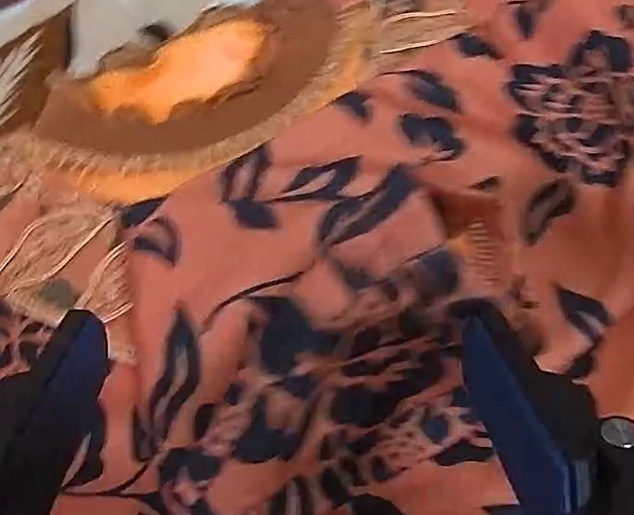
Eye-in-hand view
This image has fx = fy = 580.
### How far does the spot at [339, 373] lie from the point of view of this shot, in millimetres? Number only.
168

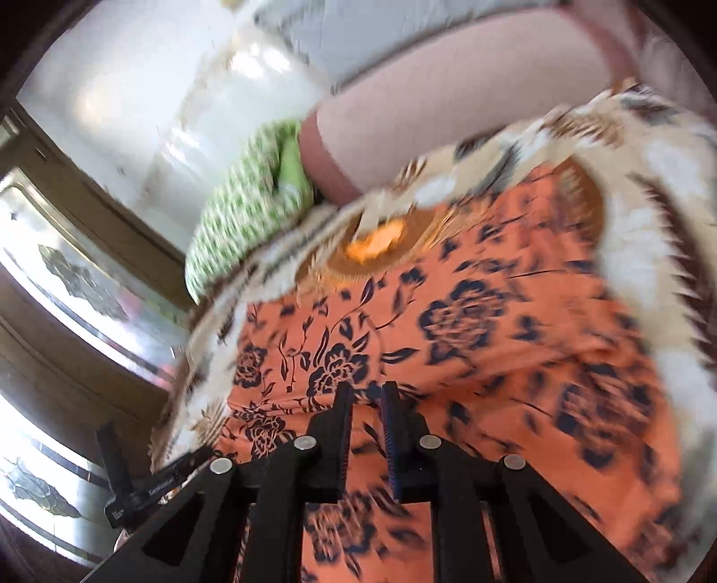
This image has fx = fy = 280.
### How far does the spot at [386, 540] lie from the point of view of this shot, in millimetres? Number only.
139

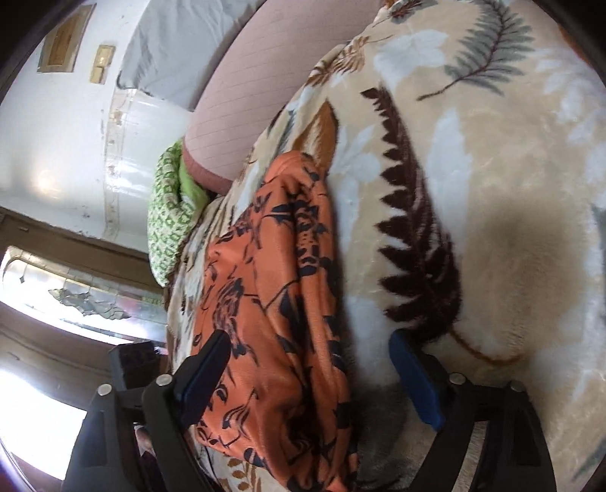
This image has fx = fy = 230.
### How far does the spot at [144, 230] lie from the point of view of this shot, in millimetres? Number only.
1163

